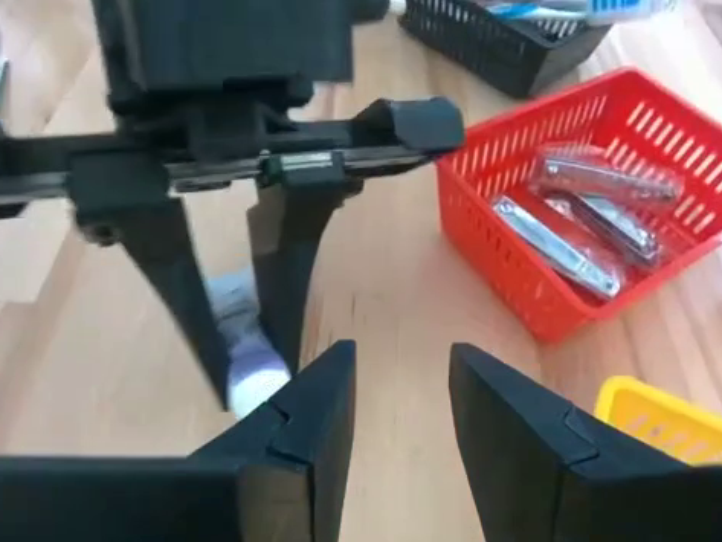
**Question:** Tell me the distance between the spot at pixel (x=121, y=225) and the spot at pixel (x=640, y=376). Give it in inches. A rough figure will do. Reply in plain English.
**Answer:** The spot at pixel (x=121, y=225) and the spot at pixel (x=640, y=376) are 9in apart.

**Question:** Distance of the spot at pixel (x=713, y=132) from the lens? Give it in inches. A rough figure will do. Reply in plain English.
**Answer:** The spot at pixel (x=713, y=132) sits 10in from the camera.

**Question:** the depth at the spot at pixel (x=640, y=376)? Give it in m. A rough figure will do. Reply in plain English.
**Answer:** From the lens, the spot at pixel (x=640, y=376) is about 0.24m away.

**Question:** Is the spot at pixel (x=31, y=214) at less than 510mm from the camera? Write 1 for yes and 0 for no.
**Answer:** 1

